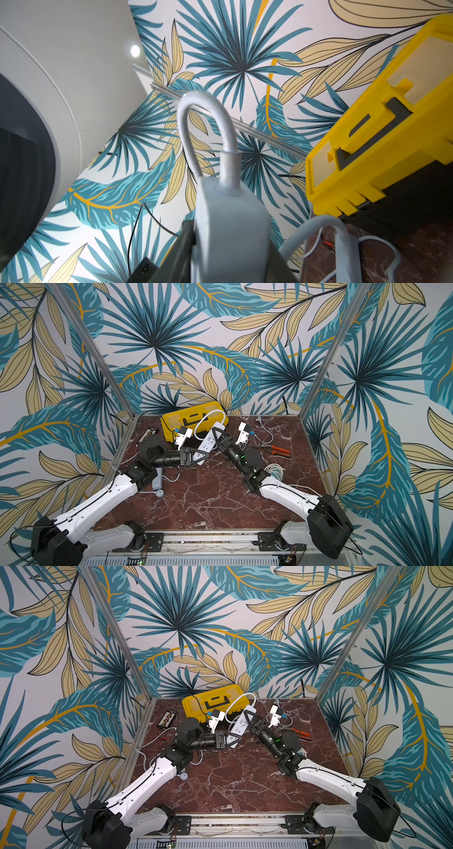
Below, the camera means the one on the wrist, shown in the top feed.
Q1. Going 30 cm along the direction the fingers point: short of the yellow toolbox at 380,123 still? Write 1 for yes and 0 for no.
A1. 0

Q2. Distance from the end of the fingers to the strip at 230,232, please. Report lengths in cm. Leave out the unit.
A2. 3.7

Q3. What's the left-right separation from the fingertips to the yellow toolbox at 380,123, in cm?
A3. right by 26.2

